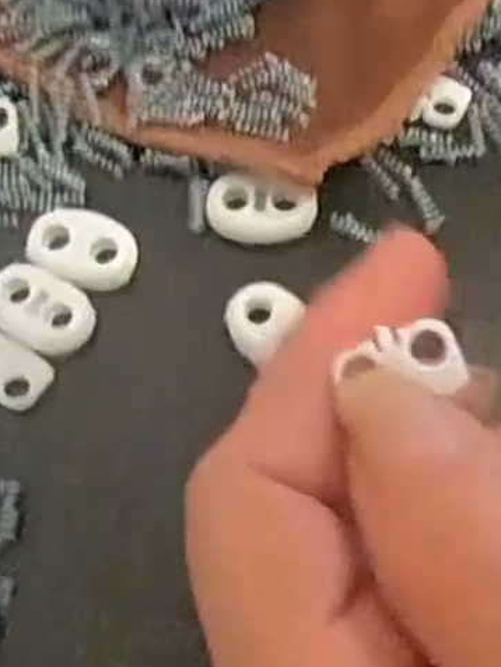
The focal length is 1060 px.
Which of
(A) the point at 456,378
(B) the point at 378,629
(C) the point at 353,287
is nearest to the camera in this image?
(B) the point at 378,629

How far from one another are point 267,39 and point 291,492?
4.97 inches

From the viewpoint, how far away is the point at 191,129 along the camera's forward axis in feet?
0.744

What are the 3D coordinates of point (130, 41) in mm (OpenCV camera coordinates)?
(-26, -63, 233)

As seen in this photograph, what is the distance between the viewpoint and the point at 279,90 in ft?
0.752

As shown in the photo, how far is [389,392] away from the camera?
0.144 meters

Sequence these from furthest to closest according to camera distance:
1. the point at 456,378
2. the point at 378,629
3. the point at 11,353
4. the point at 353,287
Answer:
the point at 11,353, the point at 353,287, the point at 456,378, the point at 378,629

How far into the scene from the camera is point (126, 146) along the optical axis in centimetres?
22.9

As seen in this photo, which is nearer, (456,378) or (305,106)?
(456,378)

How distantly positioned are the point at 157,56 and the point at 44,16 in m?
0.026

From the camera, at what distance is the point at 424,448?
135 millimetres

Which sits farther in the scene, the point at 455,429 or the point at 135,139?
the point at 135,139

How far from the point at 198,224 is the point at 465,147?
59 mm

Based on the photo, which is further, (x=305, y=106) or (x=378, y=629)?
(x=305, y=106)

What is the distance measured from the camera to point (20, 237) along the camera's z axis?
8.80 inches

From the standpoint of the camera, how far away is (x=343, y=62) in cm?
23.1

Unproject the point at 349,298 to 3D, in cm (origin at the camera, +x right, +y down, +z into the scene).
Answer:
(1.6, -0.6, 17.4)

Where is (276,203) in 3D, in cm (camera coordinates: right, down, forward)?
(0.5, -2.6, 21.7)

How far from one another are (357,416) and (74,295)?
0.294 ft

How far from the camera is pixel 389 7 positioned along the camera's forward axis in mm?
236

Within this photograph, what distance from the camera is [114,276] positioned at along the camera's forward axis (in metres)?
0.217

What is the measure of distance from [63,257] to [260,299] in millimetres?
41
